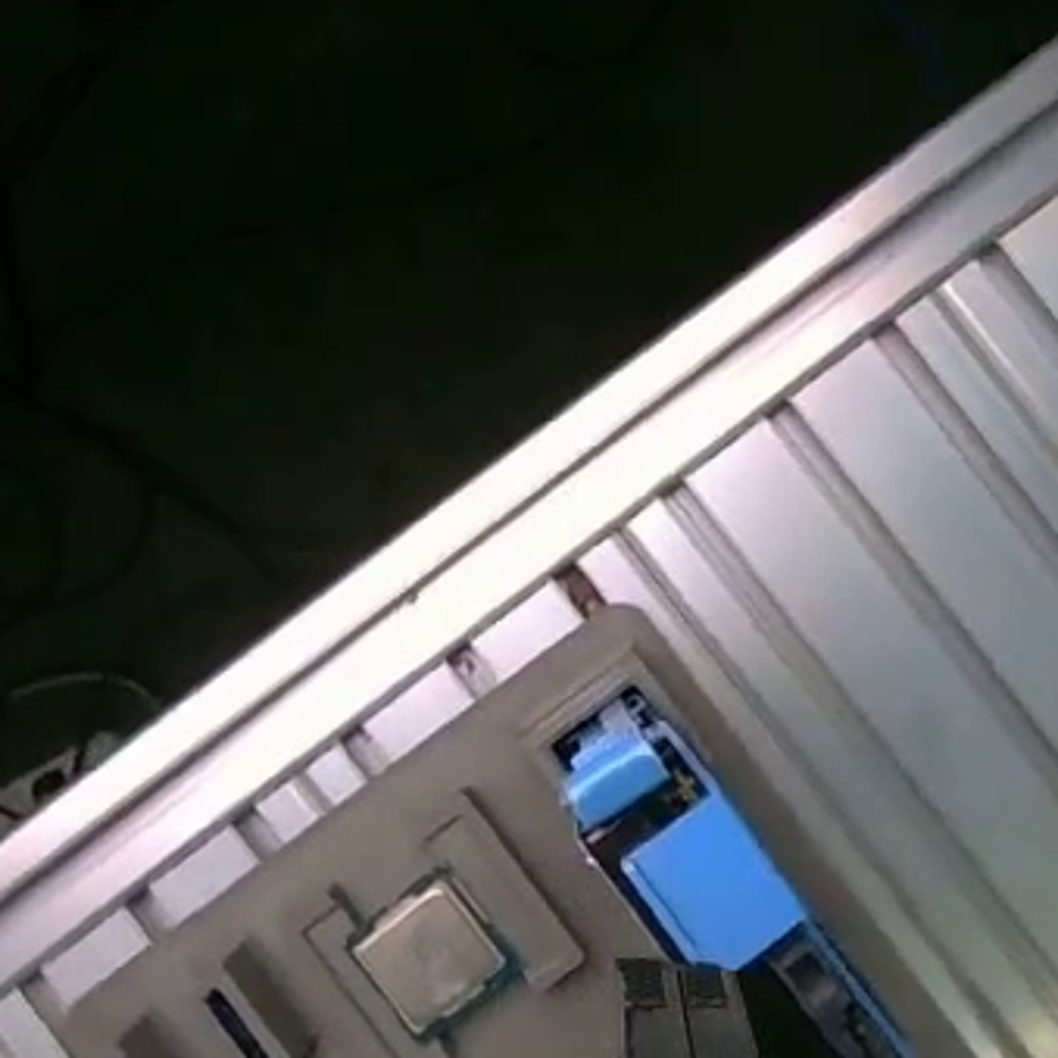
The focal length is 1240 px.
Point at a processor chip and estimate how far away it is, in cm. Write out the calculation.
Pixel: (432, 959)
Opposite edges: (394, 908), (467, 1005)
Apparent size = √((467 − 394)² + (1005 − 908)²) = 121 px
Actual size ≈ 3.4 cm
Depth = focal length × actual size ÷ apparent size = 1240 × 3.4 ÷ 121 = 34.8 cm
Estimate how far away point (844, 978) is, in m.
0.215
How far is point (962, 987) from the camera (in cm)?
36.5
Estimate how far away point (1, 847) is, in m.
0.363
